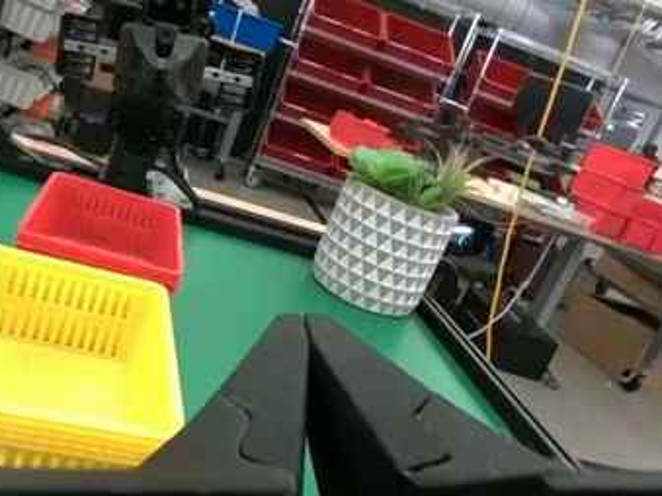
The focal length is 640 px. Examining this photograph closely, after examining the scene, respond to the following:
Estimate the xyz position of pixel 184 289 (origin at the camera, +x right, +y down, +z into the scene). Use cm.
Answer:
(-13.1, 3.7, 55.4)

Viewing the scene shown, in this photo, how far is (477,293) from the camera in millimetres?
3254

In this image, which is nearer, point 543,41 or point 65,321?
point 65,321

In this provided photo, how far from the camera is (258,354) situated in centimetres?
8.7

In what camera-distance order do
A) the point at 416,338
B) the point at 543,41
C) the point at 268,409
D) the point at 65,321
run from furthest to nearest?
the point at 543,41
the point at 416,338
the point at 65,321
the point at 268,409

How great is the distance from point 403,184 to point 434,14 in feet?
13.049

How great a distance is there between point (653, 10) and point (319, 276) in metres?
4.863

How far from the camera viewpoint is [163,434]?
24.9 cm

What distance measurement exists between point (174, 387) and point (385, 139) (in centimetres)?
242.7

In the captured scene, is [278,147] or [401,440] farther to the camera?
[278,147]

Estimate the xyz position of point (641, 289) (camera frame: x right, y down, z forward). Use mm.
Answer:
(1522, 205, 3389)

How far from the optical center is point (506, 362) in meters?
2.940

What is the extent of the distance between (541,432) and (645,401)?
120.13 inches

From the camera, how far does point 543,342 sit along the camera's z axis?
2934 mm

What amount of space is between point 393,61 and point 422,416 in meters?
4.007

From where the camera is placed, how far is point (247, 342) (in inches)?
20.07

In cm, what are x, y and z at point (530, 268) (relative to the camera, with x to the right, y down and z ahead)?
(96.6, 9.8, 329.7)

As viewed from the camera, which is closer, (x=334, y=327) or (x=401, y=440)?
(x=401, y=440)

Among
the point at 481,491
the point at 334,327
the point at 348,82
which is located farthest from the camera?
the point at 348,82

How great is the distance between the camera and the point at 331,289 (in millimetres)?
687

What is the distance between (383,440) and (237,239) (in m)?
0.680

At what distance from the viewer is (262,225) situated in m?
0.776

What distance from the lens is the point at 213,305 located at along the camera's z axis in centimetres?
54.7
